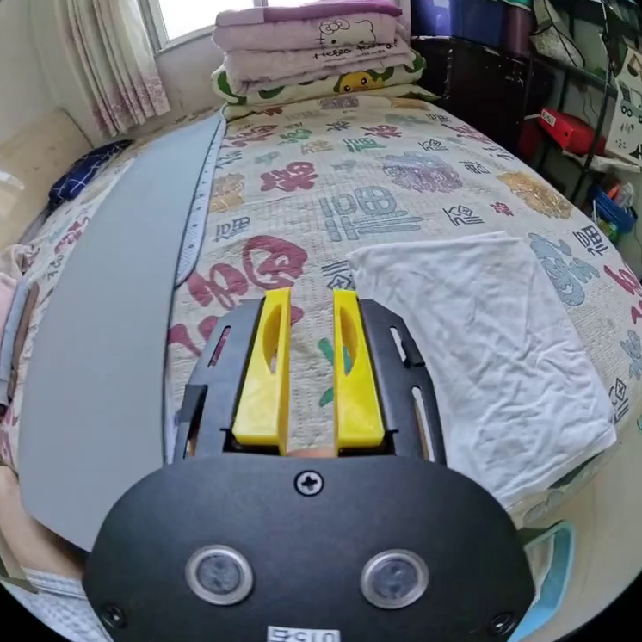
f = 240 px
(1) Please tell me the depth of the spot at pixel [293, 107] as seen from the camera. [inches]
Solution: Roughly 41.5 in.
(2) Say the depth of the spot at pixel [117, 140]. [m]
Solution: It's about 1.391 m away.
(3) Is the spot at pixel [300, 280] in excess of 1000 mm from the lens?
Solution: no
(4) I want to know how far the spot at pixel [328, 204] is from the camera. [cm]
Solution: About 58.5 cm from the camera.
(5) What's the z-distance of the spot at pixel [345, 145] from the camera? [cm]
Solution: I'd estimate 75.0 cm.
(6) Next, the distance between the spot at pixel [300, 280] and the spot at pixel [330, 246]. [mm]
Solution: Roughly 106 mm in a straight line.
